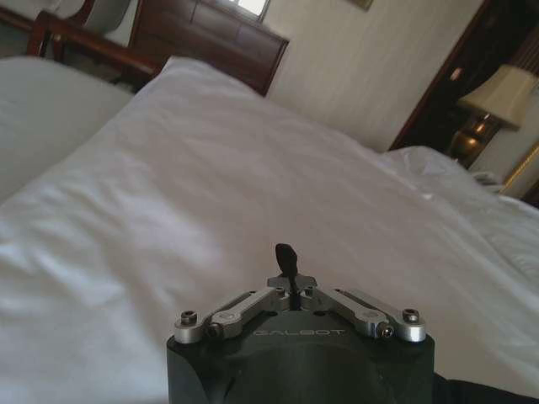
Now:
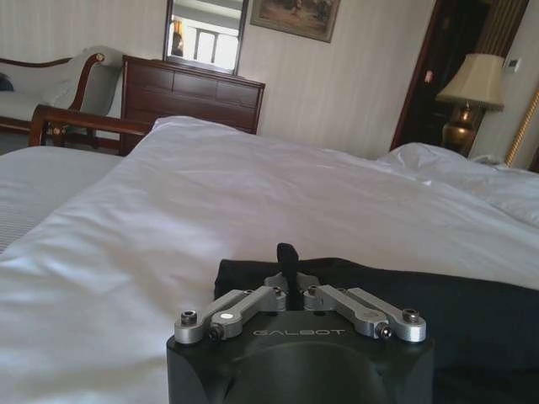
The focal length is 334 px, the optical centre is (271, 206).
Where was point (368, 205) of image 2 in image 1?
[369, 219]
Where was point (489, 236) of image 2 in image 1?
[475, 277]
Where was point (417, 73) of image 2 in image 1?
[445, 68]
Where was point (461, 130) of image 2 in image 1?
[471, 141]
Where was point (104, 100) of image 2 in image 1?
[114, 15]
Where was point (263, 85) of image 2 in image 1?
[286, 41]
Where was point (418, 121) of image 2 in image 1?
[431, 118]
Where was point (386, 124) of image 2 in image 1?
[399, 112]
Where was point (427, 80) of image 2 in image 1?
[453, 78]
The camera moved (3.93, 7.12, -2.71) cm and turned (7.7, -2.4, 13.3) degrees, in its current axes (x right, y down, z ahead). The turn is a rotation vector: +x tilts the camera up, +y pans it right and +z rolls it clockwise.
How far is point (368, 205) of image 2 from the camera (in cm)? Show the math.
Match in image 1: (369, 219)
Lens distortion: small
Corrected for the turn = (369, 219) rotated by (-7.7, 2.4, -13.3) degrees = (391, 239)
Parallax in y = 239 − 205 = 34 px
Pixels from centre = 239 − 206 = 33 px
Depth = (focal length × move down − pixels from centre × move ahead) ÷ parallax = (334 × 7.12 − 33 × (-2.71)) ÷ 34 = (2378.08 − (-89.43)) ÷ 34 = 2467.51 ÷ 34 = 72.6 cm
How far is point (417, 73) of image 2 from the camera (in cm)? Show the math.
Match in image 1: (445, 68)
Lens distortion: small
Corrected for the turn = (445, 68) rotated by (-7.7, 2.4, -13.3) degrees = (423, 80)
Parallax in y = 80 − 73 = 7 px, too small to triangulate
Depth by eye ≈ 336.9 cm
